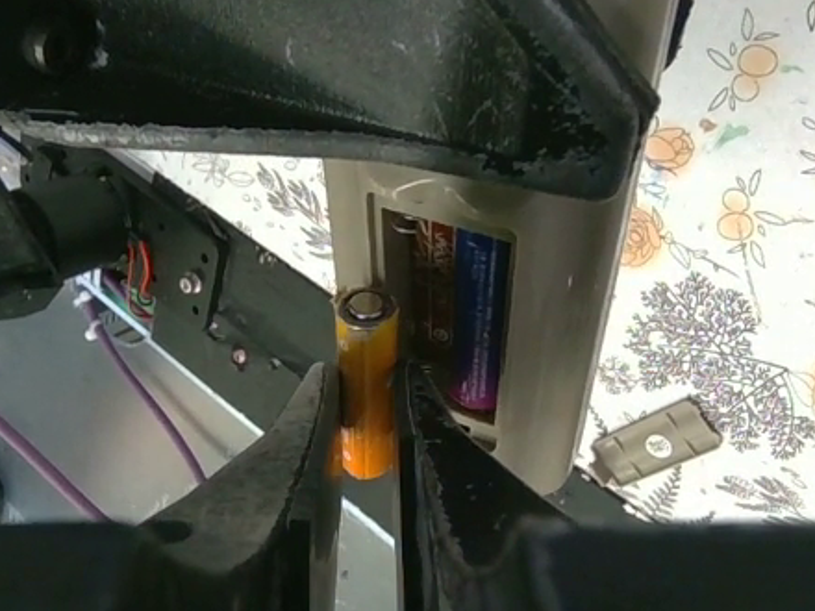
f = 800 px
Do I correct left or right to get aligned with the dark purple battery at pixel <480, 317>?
right
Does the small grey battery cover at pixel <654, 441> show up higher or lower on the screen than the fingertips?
lower
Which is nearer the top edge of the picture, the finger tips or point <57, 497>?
the finger tips
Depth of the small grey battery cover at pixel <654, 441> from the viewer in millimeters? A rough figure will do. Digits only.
351
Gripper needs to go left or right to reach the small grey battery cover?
right
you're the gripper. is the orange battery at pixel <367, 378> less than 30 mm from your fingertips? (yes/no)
yes
